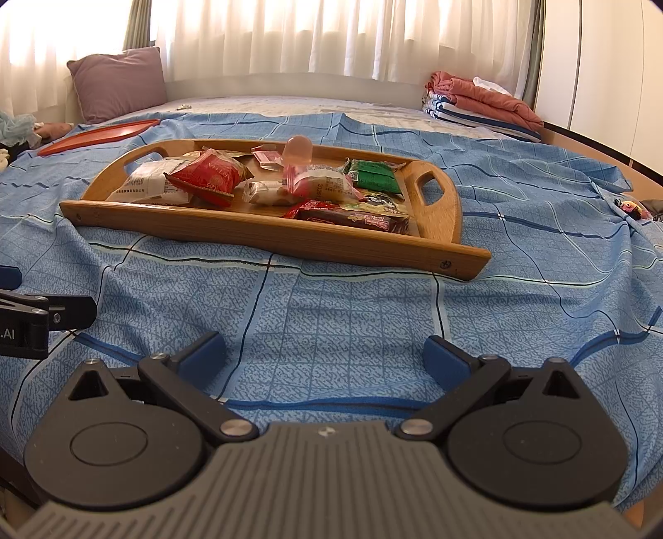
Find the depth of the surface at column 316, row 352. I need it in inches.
5.7 in
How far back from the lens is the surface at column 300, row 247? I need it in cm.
20.3 cm
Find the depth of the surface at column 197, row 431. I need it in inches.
2.1 in
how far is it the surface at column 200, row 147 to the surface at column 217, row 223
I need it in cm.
28.5 cm
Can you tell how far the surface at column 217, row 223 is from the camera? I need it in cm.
20.2 cm
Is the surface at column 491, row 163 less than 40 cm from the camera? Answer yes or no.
no
